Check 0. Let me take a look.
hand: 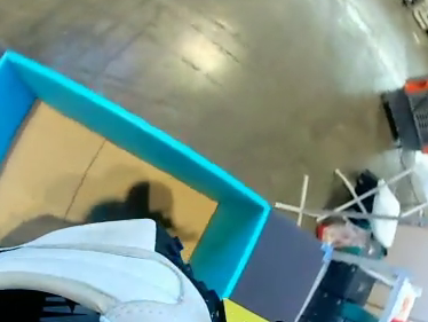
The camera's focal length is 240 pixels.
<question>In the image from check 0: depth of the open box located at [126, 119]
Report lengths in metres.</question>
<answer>I'd estimate 0.23 metres.</answer>
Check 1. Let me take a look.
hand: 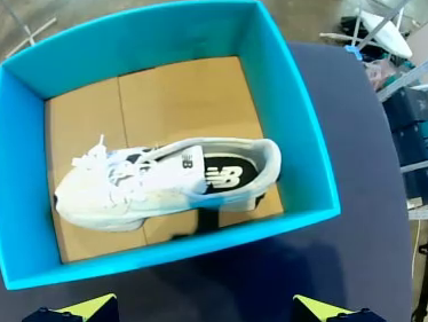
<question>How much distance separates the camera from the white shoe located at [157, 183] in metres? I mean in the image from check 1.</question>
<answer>Depth: 0.24 metres.</answer>
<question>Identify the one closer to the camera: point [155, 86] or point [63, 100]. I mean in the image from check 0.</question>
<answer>Should be point [63, 100].</answer>
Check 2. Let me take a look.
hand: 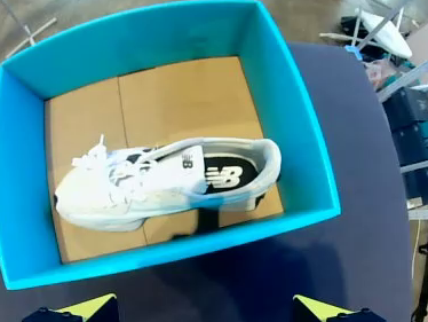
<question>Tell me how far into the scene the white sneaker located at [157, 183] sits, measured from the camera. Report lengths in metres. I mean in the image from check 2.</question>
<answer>I'd say 0.24 metres.</answer>
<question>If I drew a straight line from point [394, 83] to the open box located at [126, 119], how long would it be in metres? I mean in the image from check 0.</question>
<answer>Straight line: 3.58 metres.</answer>
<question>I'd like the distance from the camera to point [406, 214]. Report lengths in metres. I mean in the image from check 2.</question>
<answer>Approximately 0.40 metres.</answer>
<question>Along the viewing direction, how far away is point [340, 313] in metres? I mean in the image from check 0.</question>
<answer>I'd estimate 1.05 metres.</answer>
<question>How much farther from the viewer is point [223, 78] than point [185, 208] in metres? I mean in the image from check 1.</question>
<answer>Around 0.14 metres, I think.</answer>
